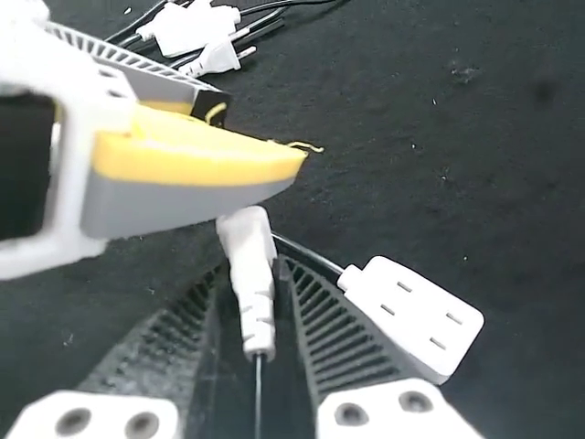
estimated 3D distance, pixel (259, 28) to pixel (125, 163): 253mm.
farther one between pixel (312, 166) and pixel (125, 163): Pixel (312, 166).
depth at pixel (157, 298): 190mm.
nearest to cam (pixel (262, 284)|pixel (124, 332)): Pixel (262, 284).
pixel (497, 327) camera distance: 175mm.
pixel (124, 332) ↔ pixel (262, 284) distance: 98mm.
